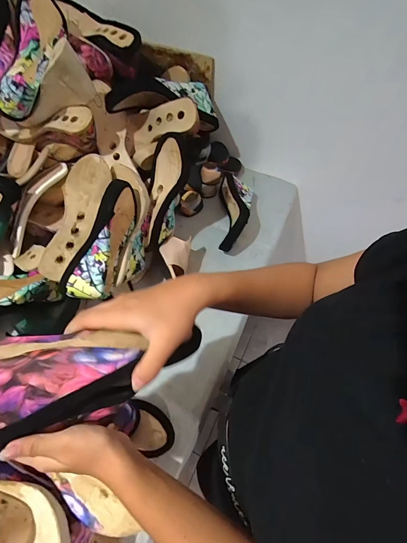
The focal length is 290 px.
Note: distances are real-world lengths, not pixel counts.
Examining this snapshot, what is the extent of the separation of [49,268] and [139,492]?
390 millimetres

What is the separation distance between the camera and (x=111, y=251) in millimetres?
505

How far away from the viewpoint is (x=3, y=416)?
0.251m

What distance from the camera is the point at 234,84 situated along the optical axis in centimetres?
70.5

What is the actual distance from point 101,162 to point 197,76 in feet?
1.118

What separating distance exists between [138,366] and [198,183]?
571 millimetres

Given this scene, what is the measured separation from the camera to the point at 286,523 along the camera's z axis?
0.291m

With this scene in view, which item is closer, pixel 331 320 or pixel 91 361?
pixel 91 361

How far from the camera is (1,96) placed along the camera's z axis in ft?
1.699

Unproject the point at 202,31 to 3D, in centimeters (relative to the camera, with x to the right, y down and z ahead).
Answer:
(-0.2, -45.2, 55.4)

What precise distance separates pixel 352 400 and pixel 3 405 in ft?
1.143

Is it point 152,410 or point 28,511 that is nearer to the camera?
point 28,511

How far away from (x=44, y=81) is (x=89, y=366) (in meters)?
0.512

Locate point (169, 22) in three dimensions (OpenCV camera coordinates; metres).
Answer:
(-0.068, -0.501, 0.594)

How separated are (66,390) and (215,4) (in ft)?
1.882

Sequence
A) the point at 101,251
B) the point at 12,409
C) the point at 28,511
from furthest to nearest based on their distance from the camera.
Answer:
1. the point at 101,251
2. the point at 28,511
3. the point at 12,409

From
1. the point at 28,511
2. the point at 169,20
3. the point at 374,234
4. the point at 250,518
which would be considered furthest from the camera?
the point at 374,234

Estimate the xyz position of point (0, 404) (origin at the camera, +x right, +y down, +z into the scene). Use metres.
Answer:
(-0.170, 0.112, 0.247)

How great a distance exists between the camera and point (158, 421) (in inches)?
19.76

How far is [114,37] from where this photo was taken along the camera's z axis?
0.574 meters

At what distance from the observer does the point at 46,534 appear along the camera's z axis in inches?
13.53

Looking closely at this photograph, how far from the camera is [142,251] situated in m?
0.582

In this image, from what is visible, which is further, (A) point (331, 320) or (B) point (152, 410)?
(B) point (152, 410)
